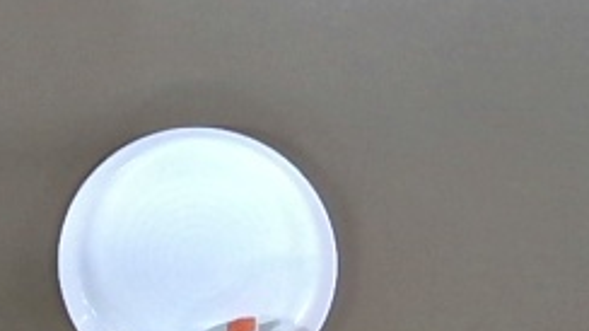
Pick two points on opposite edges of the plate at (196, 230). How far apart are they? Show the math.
True size ≈ 18.4 cm
Edges: (59, 263), (336, 263)
Apparent size = 336 - 59 = 277 px
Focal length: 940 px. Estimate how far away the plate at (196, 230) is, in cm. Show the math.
Depth = focal length * true size / apparent size = 940 * 18.4 / 277 = 62.4 cm
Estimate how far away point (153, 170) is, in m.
0.619
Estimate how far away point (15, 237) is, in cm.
63.5
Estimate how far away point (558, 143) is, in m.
0.616
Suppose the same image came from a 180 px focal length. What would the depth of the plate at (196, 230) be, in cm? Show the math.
Depth = focal length * true size / apparent size = 180 * 18.4 / 277 = 12.0 cm
